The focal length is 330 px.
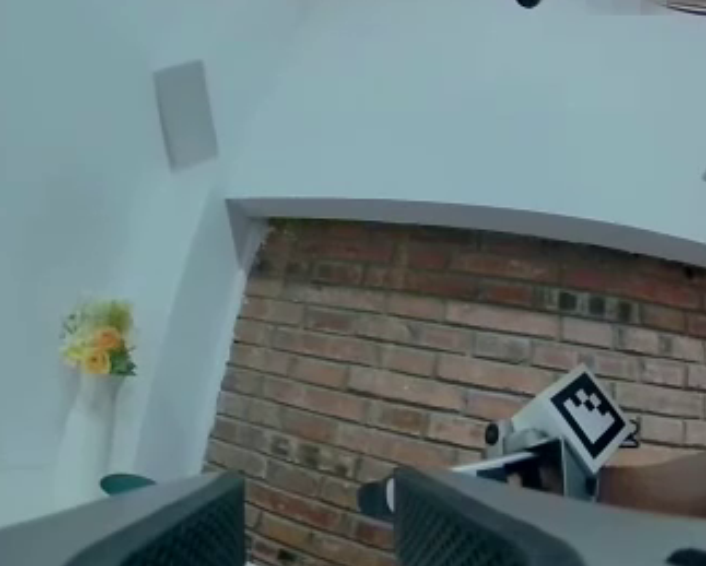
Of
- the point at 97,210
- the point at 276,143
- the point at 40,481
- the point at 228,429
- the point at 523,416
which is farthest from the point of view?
the point at 276,143

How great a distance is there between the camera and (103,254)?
0.540 metres

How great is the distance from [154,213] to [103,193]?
0.124m

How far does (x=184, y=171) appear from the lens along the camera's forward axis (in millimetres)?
679

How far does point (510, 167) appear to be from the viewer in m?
0.590

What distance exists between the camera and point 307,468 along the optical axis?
0.584 m

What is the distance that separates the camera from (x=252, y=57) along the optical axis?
716mm

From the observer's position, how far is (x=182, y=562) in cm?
5.1

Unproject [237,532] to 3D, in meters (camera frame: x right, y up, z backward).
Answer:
(-0.032, -0.070, -0.074)

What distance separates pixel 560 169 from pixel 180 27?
87.9 cm

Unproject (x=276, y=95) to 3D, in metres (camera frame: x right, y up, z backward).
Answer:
(-0.183, 0.479, -0.773)

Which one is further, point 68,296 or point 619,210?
point 619,210

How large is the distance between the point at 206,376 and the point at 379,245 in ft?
1.563

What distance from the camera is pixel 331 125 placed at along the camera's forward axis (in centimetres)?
69.9

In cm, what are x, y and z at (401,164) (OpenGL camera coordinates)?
(9.4, 22.9, -63.1)

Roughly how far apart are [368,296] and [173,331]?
0.397m

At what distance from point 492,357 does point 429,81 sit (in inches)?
23.89

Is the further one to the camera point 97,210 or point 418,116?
point 418,116

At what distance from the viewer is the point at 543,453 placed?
18.1 centimetres

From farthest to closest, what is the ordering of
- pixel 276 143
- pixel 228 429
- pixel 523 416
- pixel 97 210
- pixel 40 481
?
pixel 276 143
pixel 228 429
pixel 97 210
pixel 40 481
pixel 523 416

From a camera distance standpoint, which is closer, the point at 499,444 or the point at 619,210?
the point at 499,444

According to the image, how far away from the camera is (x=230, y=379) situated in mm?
682

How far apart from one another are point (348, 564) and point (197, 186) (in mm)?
831
